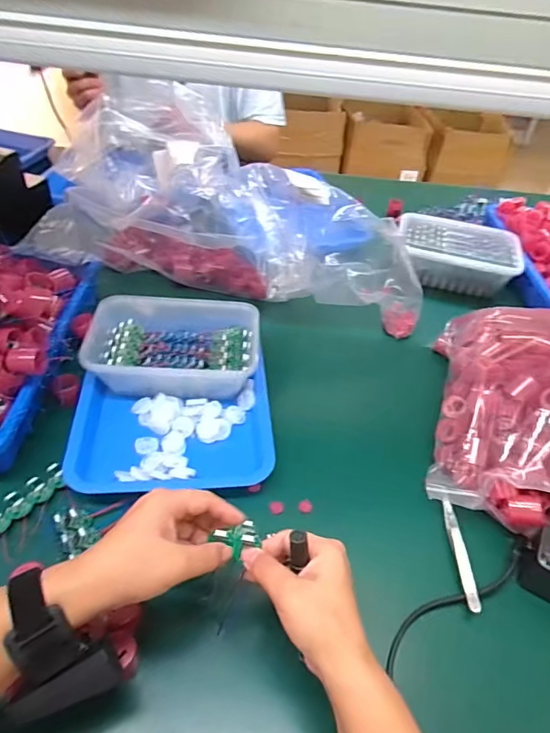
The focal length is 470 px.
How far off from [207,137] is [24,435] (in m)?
0.579

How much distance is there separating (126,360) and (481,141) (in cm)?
249.7

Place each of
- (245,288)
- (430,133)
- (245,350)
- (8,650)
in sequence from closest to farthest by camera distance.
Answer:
(8,650) < (245,350) < (245,288) < (430,133)

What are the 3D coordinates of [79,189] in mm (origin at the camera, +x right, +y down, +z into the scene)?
(-322, -290, 780)

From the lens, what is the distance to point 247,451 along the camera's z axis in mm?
556

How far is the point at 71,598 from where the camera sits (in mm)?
312

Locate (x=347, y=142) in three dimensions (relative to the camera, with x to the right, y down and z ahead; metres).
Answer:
(0.391, -1.209, 2.560)

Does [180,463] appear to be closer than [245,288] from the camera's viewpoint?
Yes

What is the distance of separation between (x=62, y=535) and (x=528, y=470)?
46.5 centimetres

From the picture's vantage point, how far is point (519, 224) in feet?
2.886

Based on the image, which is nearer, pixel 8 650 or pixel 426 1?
pixel 8 650

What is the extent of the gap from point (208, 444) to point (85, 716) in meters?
0.271

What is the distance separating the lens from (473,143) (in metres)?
2.427

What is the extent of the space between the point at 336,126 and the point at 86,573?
261.3 centimetres

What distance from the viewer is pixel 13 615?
300 millimetres

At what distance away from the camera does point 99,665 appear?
0.336 metres

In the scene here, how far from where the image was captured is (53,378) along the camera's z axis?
0.558m

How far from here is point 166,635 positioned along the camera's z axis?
1.325 feet

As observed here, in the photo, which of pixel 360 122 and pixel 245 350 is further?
pixel 360 122

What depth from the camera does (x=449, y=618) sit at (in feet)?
1.455

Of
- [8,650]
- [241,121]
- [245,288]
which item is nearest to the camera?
[8,650]

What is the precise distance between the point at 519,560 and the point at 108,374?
51.0 centimetres

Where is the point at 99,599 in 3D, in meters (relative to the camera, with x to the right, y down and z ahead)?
(-0.116, 0.154, 0.313)
